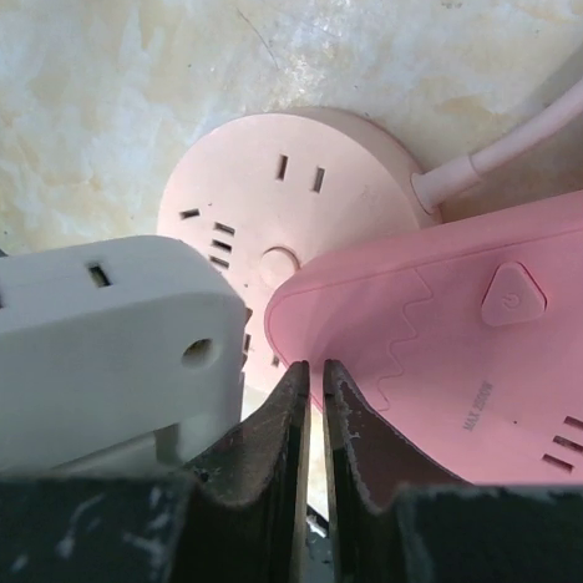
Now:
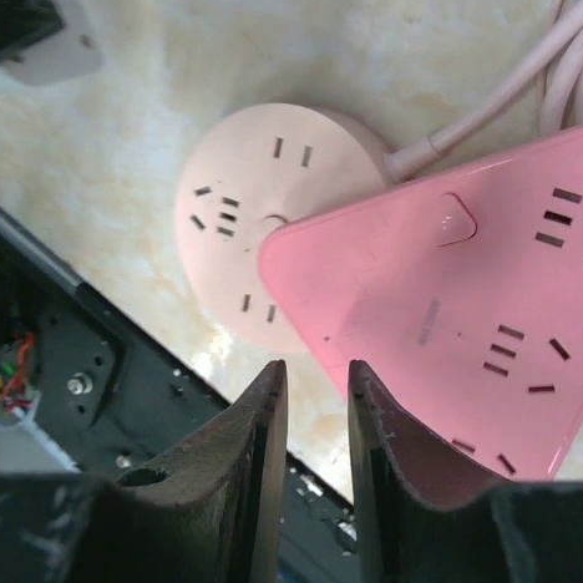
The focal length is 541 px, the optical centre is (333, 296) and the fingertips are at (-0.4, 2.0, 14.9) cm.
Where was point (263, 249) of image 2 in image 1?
[271, 305]
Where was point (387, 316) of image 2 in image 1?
[426, 395]
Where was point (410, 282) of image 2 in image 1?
[457, 361]
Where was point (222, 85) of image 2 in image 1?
[210, 73]
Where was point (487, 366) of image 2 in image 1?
[548, 458]
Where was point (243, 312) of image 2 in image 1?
[244, 352]
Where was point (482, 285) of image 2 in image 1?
[548, 372]
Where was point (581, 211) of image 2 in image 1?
out of view
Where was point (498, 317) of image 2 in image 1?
[566, 407]
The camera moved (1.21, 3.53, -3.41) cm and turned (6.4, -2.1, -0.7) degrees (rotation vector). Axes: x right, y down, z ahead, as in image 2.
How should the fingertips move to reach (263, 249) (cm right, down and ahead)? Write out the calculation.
Same point in image 1: (271, 305)
Lens distortion: small
With the camera's turn undone = (271, 305) rotated by (-6.4, 2.1, 0.7) degrees = (290, 365)
Disparity in y = 365 − 249 = 116 px
Pixels from centre = 365 − 296 = 69 px
Depth = (focal length × move down − pixels from centre × move ahead) / disparity = (541 × 3.53 − 69 × (-3.41)) / 116 = (1909.73 − (-235.29)) / 116 = 2145.02 / 116 = 18.5 cm
Right of the camera = (x − centre x) × depth / focal length = (263 − 333) × 18.5 / 541 = -2.4 cm
Down from the camera = (y − centre y) × depth / focal length = (249 − 296) × 18.5 / 541 = -1.6 cm
Offset = (right, down, depth) − fingertips = (-2.4, -1.6, 18.5) − (-0.4, 2.0, 14.9) = (-2.0, -3.6, 3.6) cm
Is that point where the fingertips would close? no
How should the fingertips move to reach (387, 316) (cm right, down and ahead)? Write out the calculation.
Same point in image 1: (426, 395)
Lens distortion: small
With the camera's turn undone = (426, 395) rotated by (-6.4, 2.1, 0.7) degrees = (448, 461)
Disparity in y = 461 − 316 = 145 px
Pixels from centre = 461 − 296 = 165 px
Depth = (focal length × move down − pixels from centre × move ahead) / disparity = (541 × 3.53 − 165 × (-3.41)) / 145 = (1909.73 − (-562.65)) / 145 = 2472.38 / 145 = 17.1 cm
Right of the camera = (x − centre x) × depth / focal length = (387 − 333) × 17.1 / 541 = 1.7 cm
Down from the camera = (y − centre y) × depth / focal length = (316 − 296) × 17.1 / 541 = 0.6 cm
Offset = (right, down, depth) − fingertips = (1.7, 0.6, 17.1) − (-0.4, 2.0, 14.9) = (2.1, -1.4, 2.2) cm
Is that point where the fingertips would close? no
